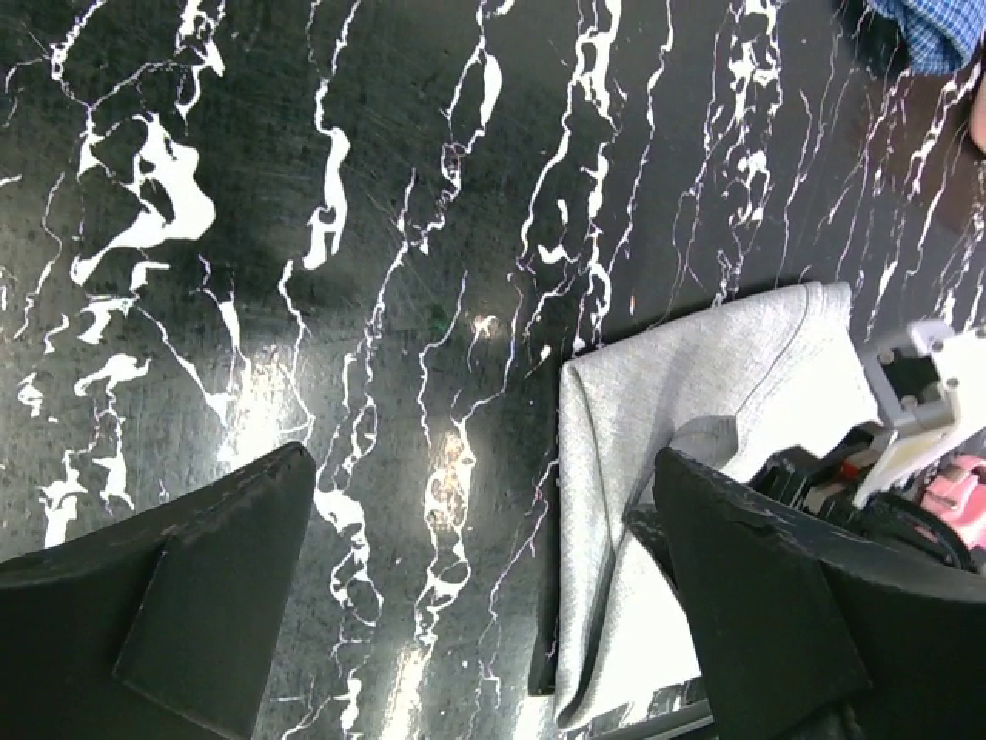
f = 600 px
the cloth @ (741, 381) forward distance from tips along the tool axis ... 16 cm
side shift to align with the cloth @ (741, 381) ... 16 cm to the right
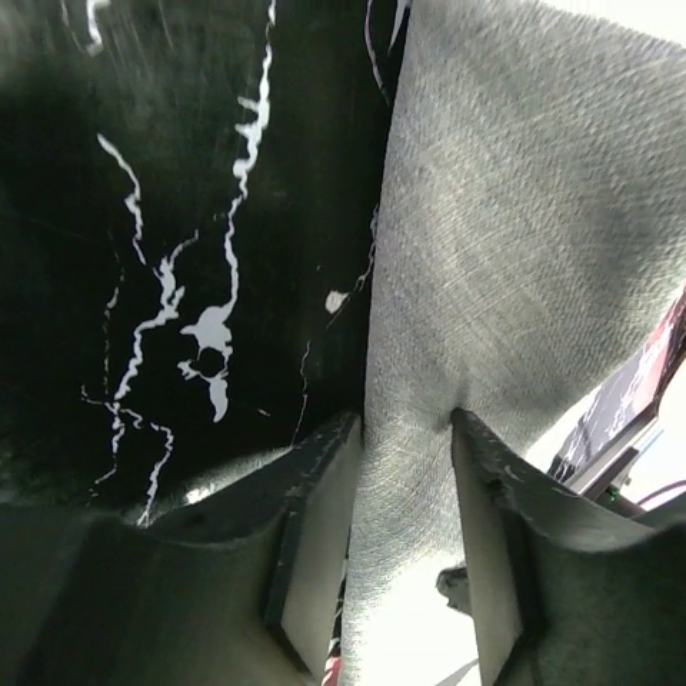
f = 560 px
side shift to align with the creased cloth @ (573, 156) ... 3 cm to the right
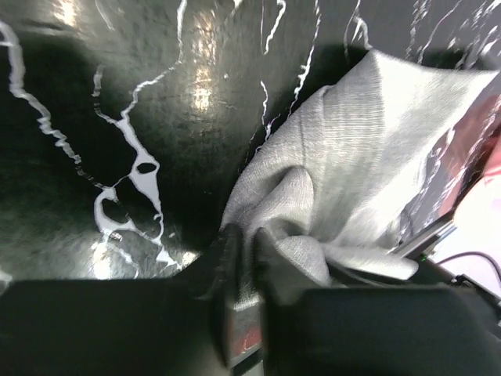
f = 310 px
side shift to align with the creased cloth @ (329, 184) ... 5 cm to the right
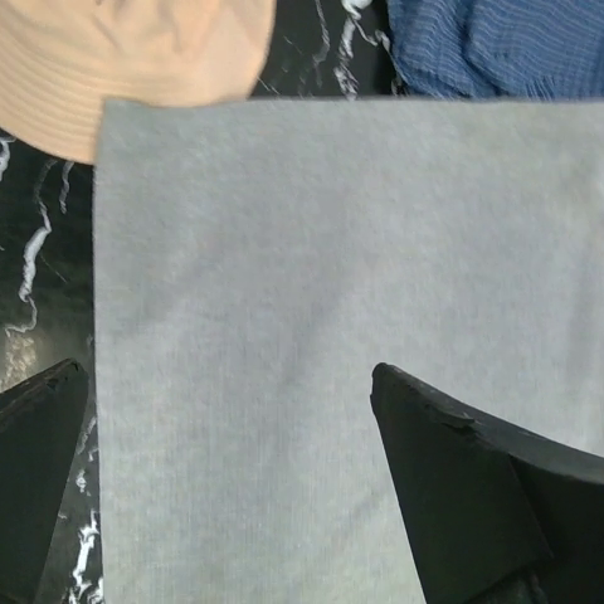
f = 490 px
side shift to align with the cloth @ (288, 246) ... 4 cm to the right
